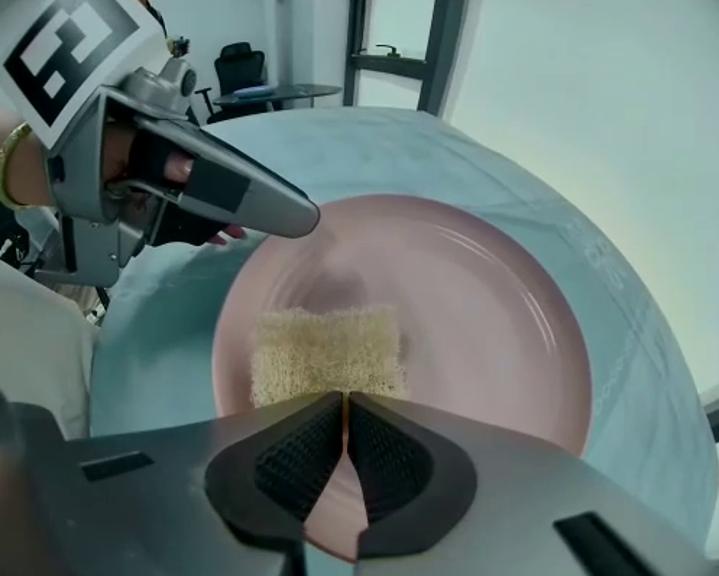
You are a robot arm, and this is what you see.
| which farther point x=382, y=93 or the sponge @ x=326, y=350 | Point x=382, y=93 |
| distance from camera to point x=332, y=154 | 12.2 inches |
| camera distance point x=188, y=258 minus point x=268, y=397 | 2.1 inches |
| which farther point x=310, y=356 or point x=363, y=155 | Point x=363, y=155 |
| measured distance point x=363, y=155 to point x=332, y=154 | 2.0 inches |
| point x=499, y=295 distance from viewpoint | 6.9 inches |
